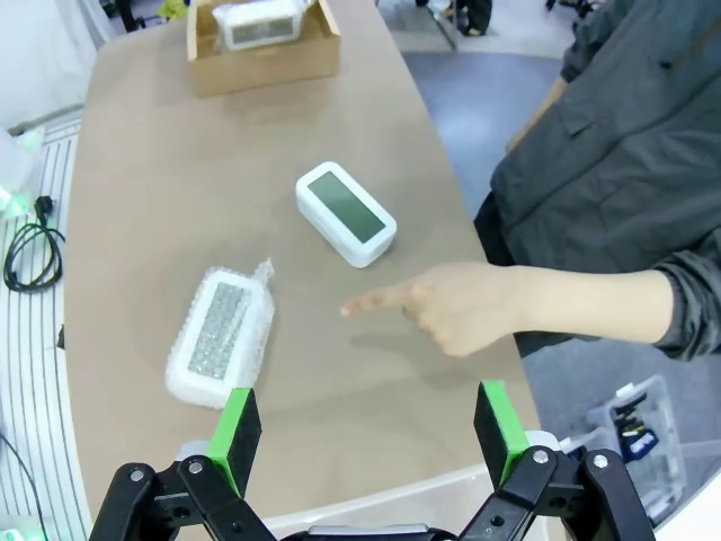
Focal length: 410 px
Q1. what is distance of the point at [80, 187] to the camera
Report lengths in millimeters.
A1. Roughly 531 mm.

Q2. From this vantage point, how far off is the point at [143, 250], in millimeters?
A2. Roughly 509 mm.

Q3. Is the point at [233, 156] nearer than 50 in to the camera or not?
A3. Yes.

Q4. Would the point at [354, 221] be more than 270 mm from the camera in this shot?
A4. Yes.

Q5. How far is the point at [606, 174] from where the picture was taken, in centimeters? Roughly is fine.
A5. Roughly 46 cm.

